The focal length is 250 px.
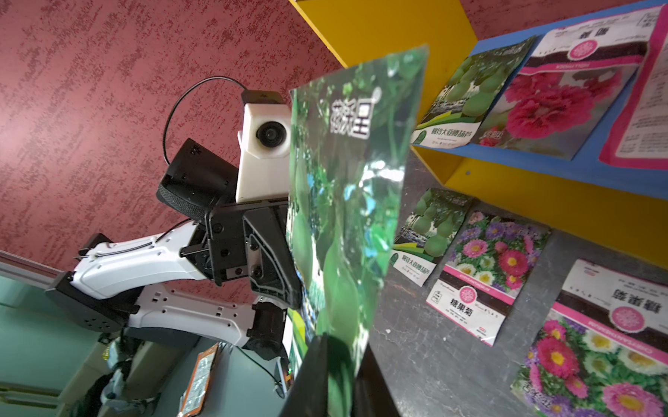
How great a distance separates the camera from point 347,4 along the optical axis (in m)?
0.33

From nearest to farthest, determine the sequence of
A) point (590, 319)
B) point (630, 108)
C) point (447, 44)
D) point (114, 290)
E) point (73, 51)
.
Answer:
point (630, 108), point (590, 319), point (114, 290), point (447, 44), point (73, 51)

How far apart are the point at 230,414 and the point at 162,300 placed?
41.0 centimetres

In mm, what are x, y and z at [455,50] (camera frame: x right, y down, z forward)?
(204, -248, 418)

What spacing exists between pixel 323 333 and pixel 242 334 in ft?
1.44

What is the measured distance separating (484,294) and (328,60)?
66.6cm

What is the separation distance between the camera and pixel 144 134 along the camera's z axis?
60.2 centimetres

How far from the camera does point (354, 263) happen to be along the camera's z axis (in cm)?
7.4

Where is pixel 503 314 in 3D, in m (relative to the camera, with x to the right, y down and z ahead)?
(0.226, 0.131, 0.334)

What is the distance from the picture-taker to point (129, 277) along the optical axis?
0.35 metres

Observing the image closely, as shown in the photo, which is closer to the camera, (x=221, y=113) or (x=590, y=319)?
(x=590, y=319)

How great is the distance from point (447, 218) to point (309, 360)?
1.469 feet

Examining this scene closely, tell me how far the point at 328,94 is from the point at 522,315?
377mm

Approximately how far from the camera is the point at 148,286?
426 millimetres

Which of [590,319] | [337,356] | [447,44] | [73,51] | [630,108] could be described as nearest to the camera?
[337,356]

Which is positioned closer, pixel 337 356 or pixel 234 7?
pixel 337 356

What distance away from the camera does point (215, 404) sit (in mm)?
715

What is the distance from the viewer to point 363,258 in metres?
0.07

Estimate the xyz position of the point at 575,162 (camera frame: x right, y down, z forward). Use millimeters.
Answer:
(226, -40, 233)

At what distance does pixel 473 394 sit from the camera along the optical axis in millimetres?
320

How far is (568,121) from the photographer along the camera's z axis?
0.820 feet

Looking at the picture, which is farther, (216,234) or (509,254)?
(509,254)

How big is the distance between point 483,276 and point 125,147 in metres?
0.79
